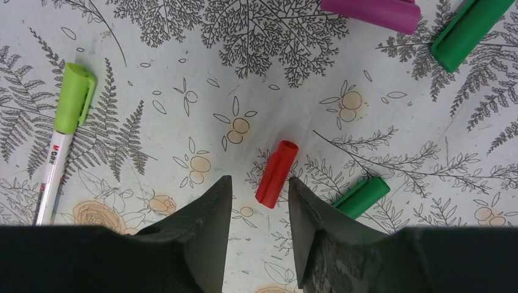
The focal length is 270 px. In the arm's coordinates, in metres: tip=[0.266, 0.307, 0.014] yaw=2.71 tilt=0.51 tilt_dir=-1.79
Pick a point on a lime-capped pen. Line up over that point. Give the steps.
Lime-capped pen: at (78, 85)
Going straight down, the gripper lands at: (260, 177)
Offset right in the image ≈ -0.099 m
Offset up in the image ≈ 0.051 m
Image right, in the arm's axes = (cos(yaw), sin(yaw)) = (cos(2.71), sin(2.71)) = (-0.908, 0.418)
Image up, in the arm's axes = (-sin(yaw), cos(yaw)) = (-0.418, -0.908)
Move = offset right × image right + offset up × image up = -0.099 × (-0.908, 0.418) + 0.051 × (-0.418, -0.908) = (0.069, -0.088) m
Goal = tip + move = (0.266, 0.307) + (0.069, -0.088) = (0.335, 0.219) m
Length of the move = √(0.069² + (-0.088)²) = 0.112 m
Already lined up (within 0.02 m)? 0.112 ≥ 0.02, so no
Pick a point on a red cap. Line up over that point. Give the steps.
Red cap: at (281, 160)
Going straight down, the gripper lands at: (260, 177)
Offset right in the image ≈ 0.012 m
Offset up in the image ≈ 0.012 m
Image right, in the arm's axes = (cos(yaw), sin(yaw)) = (cos(2.71), sin(2.71)) = (-0.908, 0.418)
Image up, in the arm's axes = (-sin(yaw), cos(yaw)) = (-0.418, -0.908)
Move = offset right × image right + offset up × image up = 0.012 × (-0.908, 0.418) + 0.012 × (-0.418, -0.908) = (-0.016, -0.006) m
Goal = tip + move = (0.266, 0.307) + (-0.016, -0.006) = (0.250, 0.301) m
Length of the move = √((-0.016)² + (-0.006)²) = 0.017 m
Already lined up (within 0.02 m)? 0.017 < 0.02, so yes
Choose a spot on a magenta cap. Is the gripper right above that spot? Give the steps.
Magenta cap: at (394, 14)
Going straight down, the gripper lands at: (260, 177)
Offset right in the image ≈ 0.060 m
Offset up in the image ≈ 0.084 m
Image right, in the arm's axes = (cos(yaw), sin(yaw)) = (cos(2.71), sin(2.71)) = (-0.908, 0.418)
Image up, in the arm's axes = (-sin(yaw), cos(yaw)) = (-0.418, -0.908)
Move = offset right × image right + offset up × image up = 0.060 × (-0.908, 0.418) + 0.084 × (-0.418, -0.908) = (-0.090, -0.051) m
Goal = tip + move = (0.266, 0.307) + (-0.090, -0.051) = (0.176, 0.256) m
Length of the move = √((-0.090)² + (-0.051)²) = 0.103 m
Lined up (within 0.02 m)? 0.103 ≥ 0.02, so no
